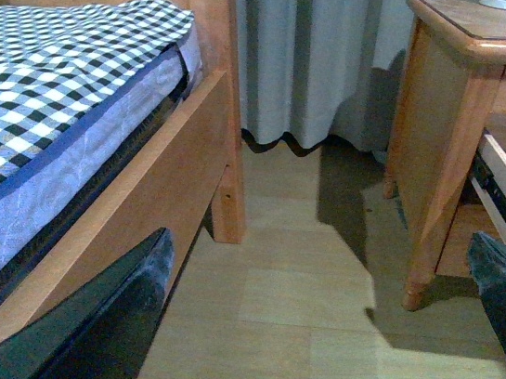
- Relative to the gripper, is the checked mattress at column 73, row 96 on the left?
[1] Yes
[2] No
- 1
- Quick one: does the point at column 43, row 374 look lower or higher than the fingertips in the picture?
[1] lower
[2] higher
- 1
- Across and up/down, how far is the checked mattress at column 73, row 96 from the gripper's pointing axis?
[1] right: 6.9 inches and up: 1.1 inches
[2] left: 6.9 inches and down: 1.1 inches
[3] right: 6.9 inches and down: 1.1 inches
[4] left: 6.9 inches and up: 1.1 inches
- 2
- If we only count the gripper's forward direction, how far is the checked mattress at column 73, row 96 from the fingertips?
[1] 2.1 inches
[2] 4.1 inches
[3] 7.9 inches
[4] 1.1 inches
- 3
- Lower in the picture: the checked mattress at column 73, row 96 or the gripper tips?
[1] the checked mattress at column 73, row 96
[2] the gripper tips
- 2
